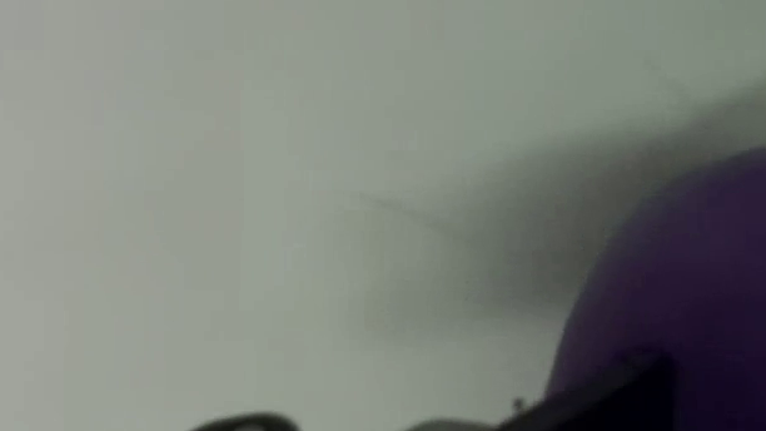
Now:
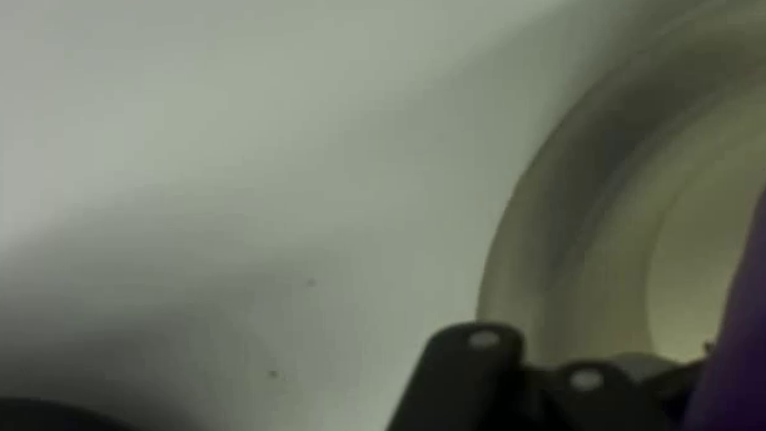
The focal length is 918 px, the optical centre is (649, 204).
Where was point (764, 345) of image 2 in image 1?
on the gripper
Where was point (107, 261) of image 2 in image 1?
out of view
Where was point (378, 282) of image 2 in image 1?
out of view
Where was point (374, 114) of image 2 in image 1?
out of view
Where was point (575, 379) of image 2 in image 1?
on the gripper
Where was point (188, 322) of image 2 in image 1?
out of view
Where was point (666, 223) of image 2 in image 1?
out of view
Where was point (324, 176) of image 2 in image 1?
out of view
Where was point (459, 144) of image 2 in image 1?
out of view
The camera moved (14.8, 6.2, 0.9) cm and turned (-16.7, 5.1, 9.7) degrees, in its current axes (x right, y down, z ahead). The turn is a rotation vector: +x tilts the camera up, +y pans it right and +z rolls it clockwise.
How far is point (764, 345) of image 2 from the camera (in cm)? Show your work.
In image 1: it moves with the camera, so can't triangulate
Depth: about 12.2 cm
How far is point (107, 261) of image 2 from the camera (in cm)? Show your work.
In image 1: out of view, so can't triangulate
Depth: about 21.2 cm
